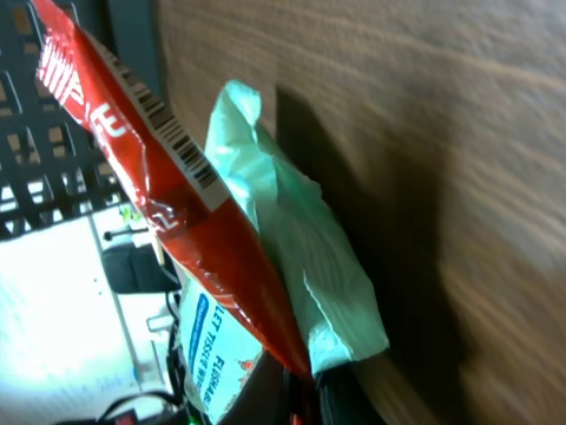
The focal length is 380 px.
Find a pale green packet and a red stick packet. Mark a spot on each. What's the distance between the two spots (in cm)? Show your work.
Pale green packet: pixel (277, 195), depth ≈ 8.9 cm
Red stick packet: pixel (172, 184), depth ≈ 6.8 cm
Difference across the image ≈ 1.7 cm
Depth difference = 8.9 - 6.8 = 2.1 cm
Straight-line distance = sqrt(difference across the image^2 + depth difference^2) = sqrt(1.7^2 + 2.1^2) = 2.7 cm
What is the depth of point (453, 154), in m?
0.064
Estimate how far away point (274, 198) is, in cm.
8.8
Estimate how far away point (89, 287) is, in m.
2.690
